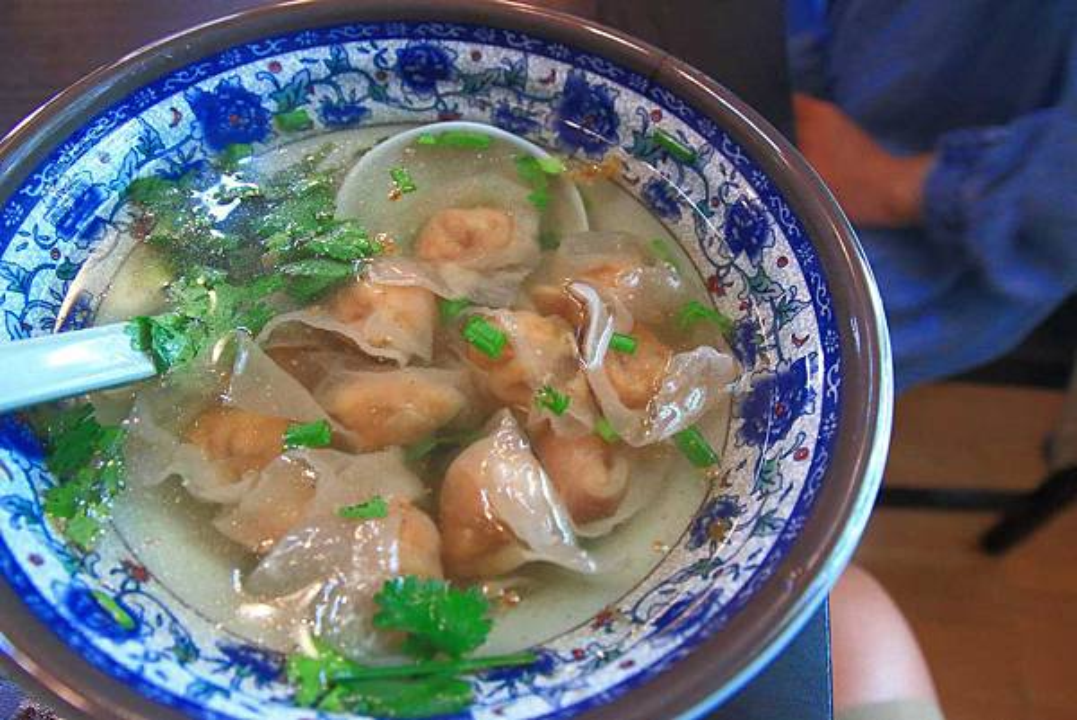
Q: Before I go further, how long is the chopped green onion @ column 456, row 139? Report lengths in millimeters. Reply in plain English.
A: Based on the photo, the length of the chopped green onion @ column 456, row 139 is estimated at 19 mm.
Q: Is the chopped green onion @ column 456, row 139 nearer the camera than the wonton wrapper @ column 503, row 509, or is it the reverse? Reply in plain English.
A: Checking the chopped green onion @ column 456, row 139 against the wonton wrapper @ column 503, row 509, the one with less depth is the wonton wrapper.
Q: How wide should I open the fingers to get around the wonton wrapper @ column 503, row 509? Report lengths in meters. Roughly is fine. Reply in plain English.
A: The estimated width of the wonton wrapper @ column 503, row 509 is 0.03 m.
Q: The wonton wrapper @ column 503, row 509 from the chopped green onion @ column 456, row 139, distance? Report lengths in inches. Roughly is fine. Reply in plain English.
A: From the wonton wrapper @ column 503, row 509 to the chopped green onion @ column 456, row 139 it is 4 in.
